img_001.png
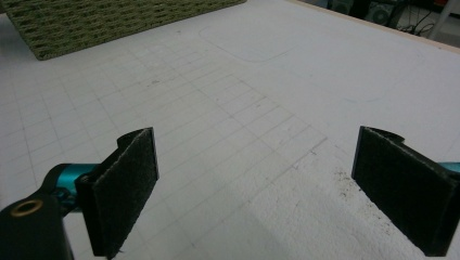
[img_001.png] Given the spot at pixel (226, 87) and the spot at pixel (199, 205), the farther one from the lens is the spot at pixel (226, 87).
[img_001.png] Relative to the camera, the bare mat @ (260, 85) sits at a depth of 10.6 inches.
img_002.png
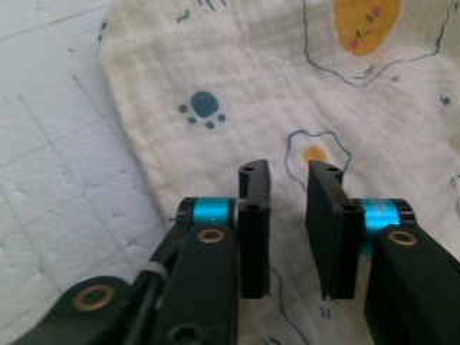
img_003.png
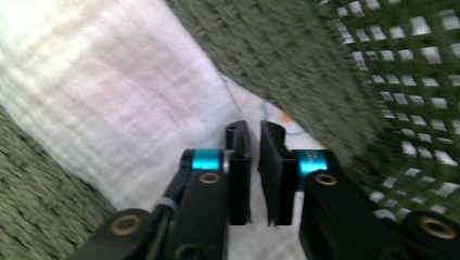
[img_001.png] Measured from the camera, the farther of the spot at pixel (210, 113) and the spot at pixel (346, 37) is the spot at pixel (346, 37).
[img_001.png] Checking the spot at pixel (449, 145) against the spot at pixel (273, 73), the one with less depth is the spot at pixel (449, 145).
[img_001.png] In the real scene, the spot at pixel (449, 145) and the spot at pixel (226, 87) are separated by 8.4 inches, point to point.
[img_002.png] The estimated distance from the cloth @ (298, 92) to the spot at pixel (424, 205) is 2.5 inches.
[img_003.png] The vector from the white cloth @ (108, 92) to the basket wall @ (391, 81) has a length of 5.5 inches.
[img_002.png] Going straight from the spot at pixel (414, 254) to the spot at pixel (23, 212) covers 4.4 inches.
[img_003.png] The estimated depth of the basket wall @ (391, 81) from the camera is 4.7 inches.
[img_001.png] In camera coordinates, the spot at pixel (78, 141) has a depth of 8.5 inches.
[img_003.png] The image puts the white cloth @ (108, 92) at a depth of 4.2 inches.
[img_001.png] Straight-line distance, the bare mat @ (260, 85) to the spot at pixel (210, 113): 2.8 inches.
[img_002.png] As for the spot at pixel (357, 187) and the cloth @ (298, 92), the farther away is the cloth @ (298, 92).
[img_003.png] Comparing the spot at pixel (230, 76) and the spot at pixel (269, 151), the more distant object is the spot at pixel (230, 76).
